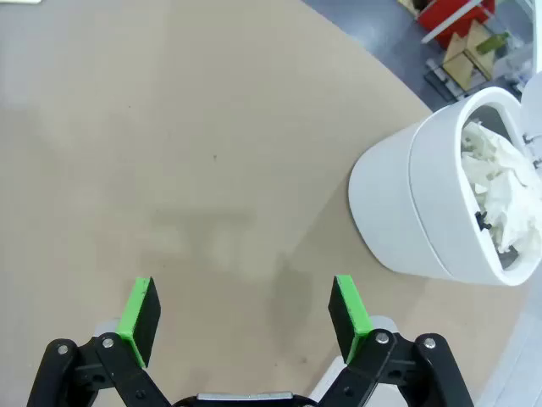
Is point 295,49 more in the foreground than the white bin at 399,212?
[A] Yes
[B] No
[B]
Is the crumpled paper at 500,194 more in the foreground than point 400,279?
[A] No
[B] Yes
[B]
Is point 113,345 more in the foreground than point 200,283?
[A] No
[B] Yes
[B]
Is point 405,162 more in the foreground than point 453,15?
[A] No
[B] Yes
[B]
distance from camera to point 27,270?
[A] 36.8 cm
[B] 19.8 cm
[B]
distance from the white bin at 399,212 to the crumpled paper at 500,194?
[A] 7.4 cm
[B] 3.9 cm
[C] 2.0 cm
[A]
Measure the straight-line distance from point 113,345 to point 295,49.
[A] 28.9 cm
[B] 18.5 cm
[A]
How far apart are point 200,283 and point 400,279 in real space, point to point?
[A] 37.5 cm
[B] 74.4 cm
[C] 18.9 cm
[C]
